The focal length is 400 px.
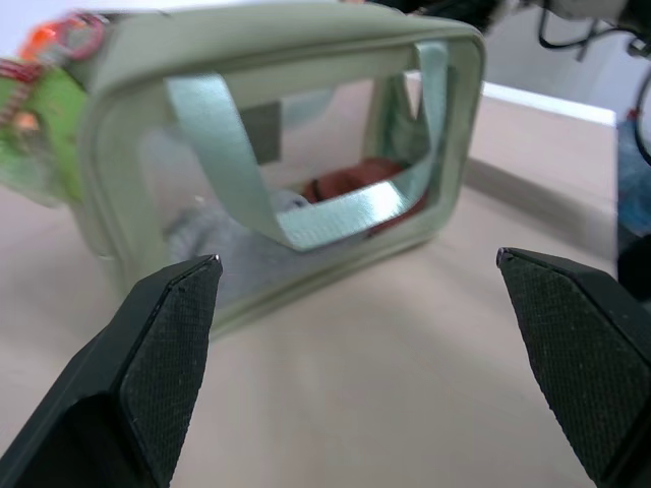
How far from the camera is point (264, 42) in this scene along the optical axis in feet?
0.568

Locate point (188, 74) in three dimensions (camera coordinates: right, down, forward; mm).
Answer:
(-55, -68, 160)

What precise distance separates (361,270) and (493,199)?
0.555 ft

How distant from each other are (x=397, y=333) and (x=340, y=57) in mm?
158

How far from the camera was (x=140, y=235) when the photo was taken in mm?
184

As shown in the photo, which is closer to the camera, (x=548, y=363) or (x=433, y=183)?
(x=548, y=363)

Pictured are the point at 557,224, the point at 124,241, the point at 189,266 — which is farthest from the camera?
the point at 557,224

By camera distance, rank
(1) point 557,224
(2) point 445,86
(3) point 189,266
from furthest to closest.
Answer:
(1) point 557,224 > (2) point 445,86 > (3) point 189,266

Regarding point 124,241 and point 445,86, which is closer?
point 124,241

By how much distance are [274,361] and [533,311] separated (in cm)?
16.2

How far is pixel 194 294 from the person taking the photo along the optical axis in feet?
0.275

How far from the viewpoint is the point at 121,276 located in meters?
0.190

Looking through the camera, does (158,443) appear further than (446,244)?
No

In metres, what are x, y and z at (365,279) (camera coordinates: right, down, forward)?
(0.028, 0.024, 0.281)

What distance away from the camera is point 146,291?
0.245 ft

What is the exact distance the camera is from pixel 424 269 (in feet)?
0.960

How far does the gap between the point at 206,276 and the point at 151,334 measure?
1.11 inches

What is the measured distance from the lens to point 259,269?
0.790 feet

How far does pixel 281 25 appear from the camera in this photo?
0.183 meters

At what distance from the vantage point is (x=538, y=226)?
1.144ft

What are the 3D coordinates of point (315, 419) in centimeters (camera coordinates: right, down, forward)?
(-0.5, 8.6, 19.6)

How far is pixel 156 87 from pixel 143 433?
0.137m

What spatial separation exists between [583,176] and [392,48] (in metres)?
0.332
